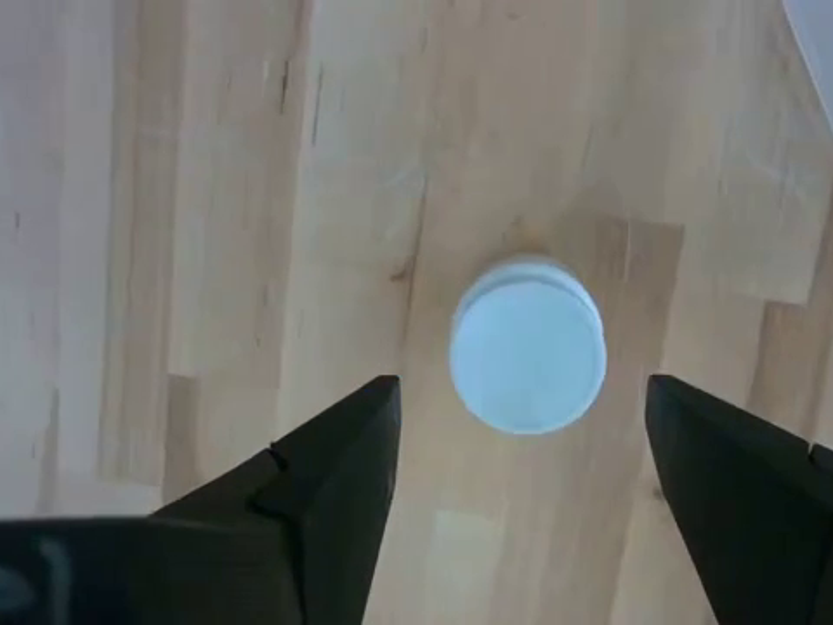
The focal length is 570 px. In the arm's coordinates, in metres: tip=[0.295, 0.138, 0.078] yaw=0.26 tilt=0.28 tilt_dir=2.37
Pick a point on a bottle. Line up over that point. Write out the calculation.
Bottle: pixel (530, 344)
Spot straight below the gripper: (542, 382)
Gap right in the image ≈ -0.003 m
Gap up in the image ≈ 0.008 m
Image right, in the arm's axes = (cos(yaw), sin(yaw)) = (cos(0.26), sin(0.26)) = (0.966, 0.257)
Image up, in the arm's axes = (-sin(yaw), cos(yaw)) = (-0.257, 0.966)
Move = gap right * image right + gap up * image up = -0.003 * (0.966, 0.257) + 0.008 * (-0.257, 0.966) = (-0.005, 0.007) m
Goal = tip + move = (0.295, 0.138) + (-0.005, 0.007) = (0.290, 0.145) m
Length of the move = sqrt((-0.005)^2 + 0.007^2) = 0.009 m
Already lined up (within 0.02 m)? 0.009 < 0.02, so yes
